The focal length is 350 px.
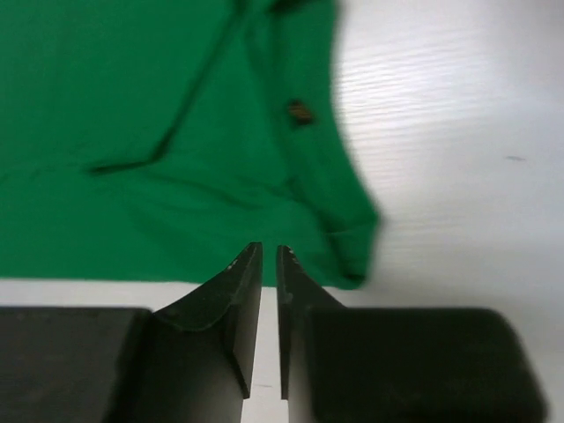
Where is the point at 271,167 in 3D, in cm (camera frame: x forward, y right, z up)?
(22.1, -0.7, 3.1)

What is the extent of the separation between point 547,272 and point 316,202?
12.4 centimetres

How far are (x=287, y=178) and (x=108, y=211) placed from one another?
6.49 inches

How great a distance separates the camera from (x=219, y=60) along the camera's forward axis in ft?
0.754

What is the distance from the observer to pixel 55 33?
29.2cm

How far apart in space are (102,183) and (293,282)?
24.5 cm

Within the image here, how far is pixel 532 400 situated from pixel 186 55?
0.862 feet

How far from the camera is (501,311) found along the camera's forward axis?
0.180 metres

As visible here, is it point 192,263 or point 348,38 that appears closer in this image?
point 348,38

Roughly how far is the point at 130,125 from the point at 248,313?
22.0 centimetres

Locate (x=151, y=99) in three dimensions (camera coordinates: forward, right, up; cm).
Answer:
(25.8, -9.9, 8.8)

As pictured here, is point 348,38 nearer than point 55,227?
Yes

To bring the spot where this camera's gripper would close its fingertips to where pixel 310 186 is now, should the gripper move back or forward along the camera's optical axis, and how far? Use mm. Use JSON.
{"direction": "forward", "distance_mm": 62}

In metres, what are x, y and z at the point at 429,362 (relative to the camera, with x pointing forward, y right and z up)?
(0.032, 0.014, -0.014)

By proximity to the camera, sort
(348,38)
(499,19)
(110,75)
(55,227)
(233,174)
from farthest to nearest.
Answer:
(55,227), (110,75), (233,174), (348,38), (499,19)

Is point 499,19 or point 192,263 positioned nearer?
point 499,19

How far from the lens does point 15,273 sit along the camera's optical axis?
34.9 cm

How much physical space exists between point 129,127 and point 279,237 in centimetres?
15.2

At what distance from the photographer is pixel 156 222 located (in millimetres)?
265

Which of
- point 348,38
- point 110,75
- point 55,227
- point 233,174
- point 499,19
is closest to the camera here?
point 499,19

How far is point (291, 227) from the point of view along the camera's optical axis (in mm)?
220

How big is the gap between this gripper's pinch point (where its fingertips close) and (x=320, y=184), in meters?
0.076

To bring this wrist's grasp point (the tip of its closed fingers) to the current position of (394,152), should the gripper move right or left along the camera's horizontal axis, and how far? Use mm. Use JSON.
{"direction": "right", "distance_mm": 69}

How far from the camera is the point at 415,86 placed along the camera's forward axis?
0.186m

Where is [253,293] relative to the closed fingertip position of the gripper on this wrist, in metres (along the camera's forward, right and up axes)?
(-0.027, -0.004, -0.011)

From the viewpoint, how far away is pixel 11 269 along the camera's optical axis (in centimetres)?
35.0

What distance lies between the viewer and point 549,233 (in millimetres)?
168
